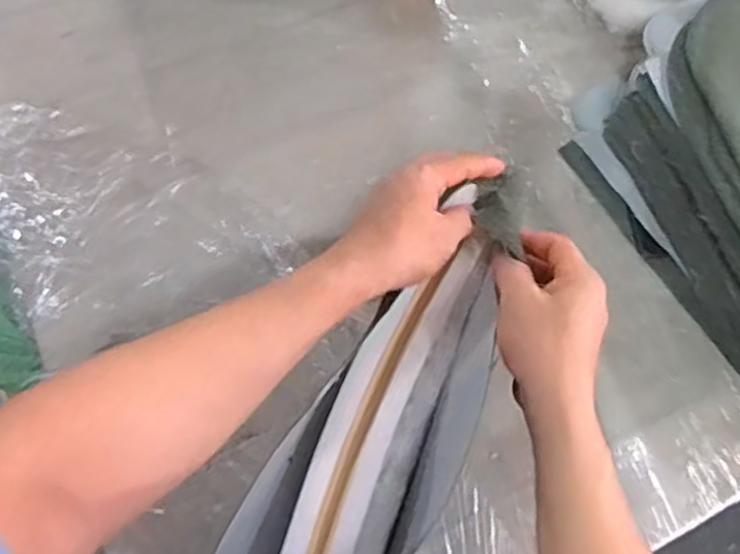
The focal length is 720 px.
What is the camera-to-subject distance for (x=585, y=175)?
31.98 inches

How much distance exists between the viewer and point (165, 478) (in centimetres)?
42.7

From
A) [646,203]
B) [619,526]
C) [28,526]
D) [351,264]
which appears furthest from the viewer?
[646,203]

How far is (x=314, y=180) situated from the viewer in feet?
2.652

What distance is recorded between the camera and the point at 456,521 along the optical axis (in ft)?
2.250

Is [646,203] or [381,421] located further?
[646,203]

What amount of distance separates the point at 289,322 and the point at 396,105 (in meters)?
0.447

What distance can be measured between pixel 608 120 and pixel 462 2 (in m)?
0.246

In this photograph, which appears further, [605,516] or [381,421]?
[381,421]

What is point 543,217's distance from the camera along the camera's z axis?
31.06 inches

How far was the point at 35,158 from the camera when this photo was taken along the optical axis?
2.711ft

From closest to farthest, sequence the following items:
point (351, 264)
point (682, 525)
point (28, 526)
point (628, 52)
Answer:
1. point (28, 526)
2. point (351, 264)
3. point (682, 525)
4. point (628, 52)

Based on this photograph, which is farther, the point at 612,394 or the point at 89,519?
the point at 612,394

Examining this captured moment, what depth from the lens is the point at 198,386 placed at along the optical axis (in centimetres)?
42.8

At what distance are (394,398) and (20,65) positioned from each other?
0.646 meters

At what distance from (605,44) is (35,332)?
0.726 m

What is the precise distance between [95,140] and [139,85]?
0.280 ft

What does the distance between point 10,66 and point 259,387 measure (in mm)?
622

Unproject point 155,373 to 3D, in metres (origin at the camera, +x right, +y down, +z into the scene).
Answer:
(-0.119, 0.054, 0.413)

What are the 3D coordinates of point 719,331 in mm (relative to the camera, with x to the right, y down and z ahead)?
(368, 57, 730)

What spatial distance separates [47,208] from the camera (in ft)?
2.610

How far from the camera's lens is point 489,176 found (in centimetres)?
56.9

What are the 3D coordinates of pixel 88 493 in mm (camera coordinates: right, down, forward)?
(-146, 113, 391)
